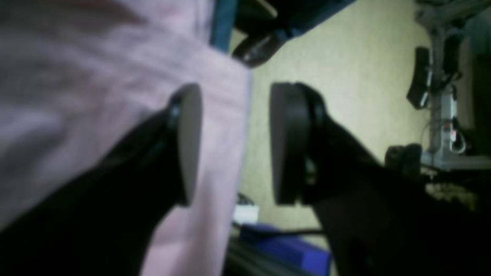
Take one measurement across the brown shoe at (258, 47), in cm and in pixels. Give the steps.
Actual span ≈ 11.1 cm
Edge pixels: (248, 37), (269, 58)
Span in the image = √((269 - 248)² + (58 - 37)²) = 30 px
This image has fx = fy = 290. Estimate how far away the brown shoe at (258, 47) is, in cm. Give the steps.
Distance = focal length × actual span / span in the image = 290 × 11.1 / 30 = 107.3 cm
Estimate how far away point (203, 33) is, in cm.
16.4
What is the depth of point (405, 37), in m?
1.49
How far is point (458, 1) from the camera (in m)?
1.44
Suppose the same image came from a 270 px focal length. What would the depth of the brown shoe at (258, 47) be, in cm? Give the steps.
Distance = focal length × actual span / span in the image = 270 × 11.1 / 30 = 99.9 cm
